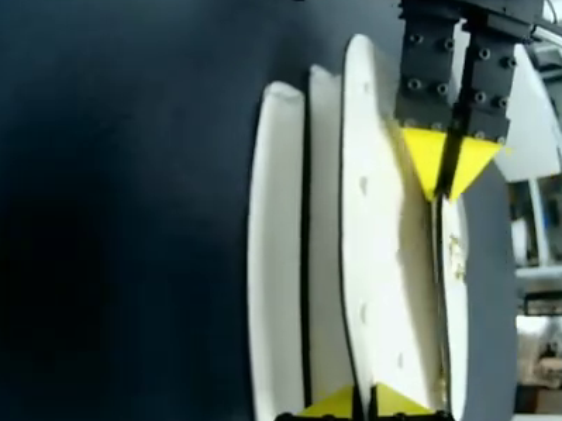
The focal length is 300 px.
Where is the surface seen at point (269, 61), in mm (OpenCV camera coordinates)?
(-12, -90, 166)

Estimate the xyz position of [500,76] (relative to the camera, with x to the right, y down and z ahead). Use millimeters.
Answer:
(92, -69, 101)

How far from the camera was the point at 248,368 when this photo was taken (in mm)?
118

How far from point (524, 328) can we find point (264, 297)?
4138 mm

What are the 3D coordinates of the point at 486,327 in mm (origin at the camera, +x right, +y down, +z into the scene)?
(281, 156, 318)

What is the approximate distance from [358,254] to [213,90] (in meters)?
0.10

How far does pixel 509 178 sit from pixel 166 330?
732mm

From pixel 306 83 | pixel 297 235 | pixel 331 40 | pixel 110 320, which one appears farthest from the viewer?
pixel 331 40

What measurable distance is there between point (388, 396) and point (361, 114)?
0.12 m

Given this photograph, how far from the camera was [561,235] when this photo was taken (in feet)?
5.34

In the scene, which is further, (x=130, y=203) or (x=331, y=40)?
(x=331, y=40)

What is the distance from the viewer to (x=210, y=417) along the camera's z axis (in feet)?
0.33

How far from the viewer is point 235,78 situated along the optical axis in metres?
0.15

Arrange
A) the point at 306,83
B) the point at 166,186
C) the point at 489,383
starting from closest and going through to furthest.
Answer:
the point at 166,186
the point at 306,83
the point at 489,383

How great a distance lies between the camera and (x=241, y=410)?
109mm

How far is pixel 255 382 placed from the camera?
0.12 metres

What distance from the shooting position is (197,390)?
10.1 cm

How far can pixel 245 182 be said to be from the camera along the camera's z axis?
14.0 centimetres

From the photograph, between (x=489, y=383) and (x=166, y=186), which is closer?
(x=166, y=186)

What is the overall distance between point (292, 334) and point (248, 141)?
0.10 meters

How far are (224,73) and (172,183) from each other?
0.217 feet

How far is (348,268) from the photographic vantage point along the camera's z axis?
99 mm

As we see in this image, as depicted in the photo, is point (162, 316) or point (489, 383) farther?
point (489, 383)
